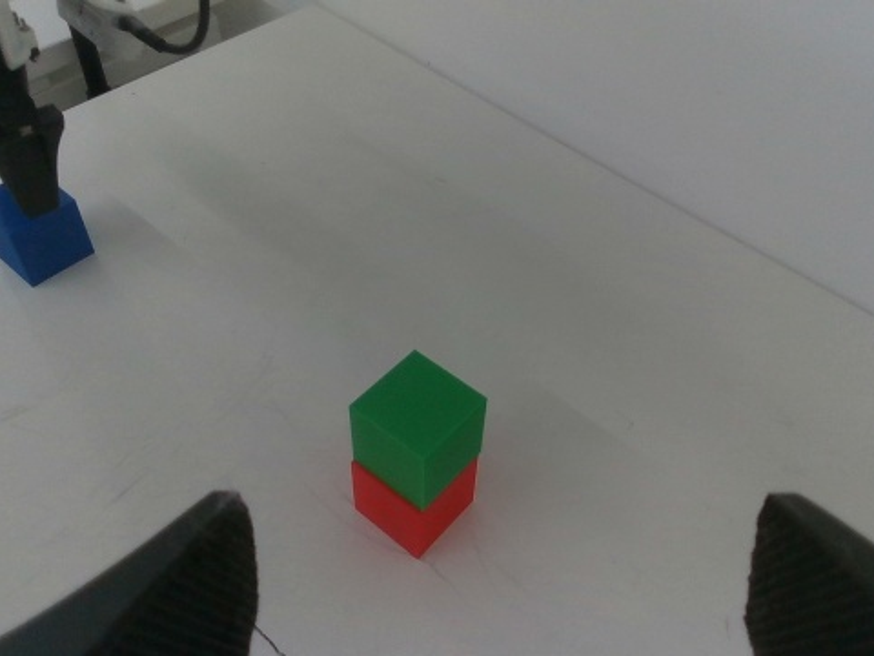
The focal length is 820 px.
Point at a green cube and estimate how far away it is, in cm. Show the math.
Pixel: (417, 416)
Endpoints: (377, 477), (455, 378)
Span in the image = √((455 − 377)² + (477 − 378)²) = 126 px
Physical span ≈ 6.8 cm
Distance from the camera = focal length × physical span ÷ span in the image = 820 × 6.8 ÷ 126 = 44.3 cm
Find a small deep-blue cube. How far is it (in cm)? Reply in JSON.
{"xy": [40, 245], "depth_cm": 57.2}
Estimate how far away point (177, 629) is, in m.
0.088
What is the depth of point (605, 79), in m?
0.678
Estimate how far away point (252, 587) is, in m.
0.113
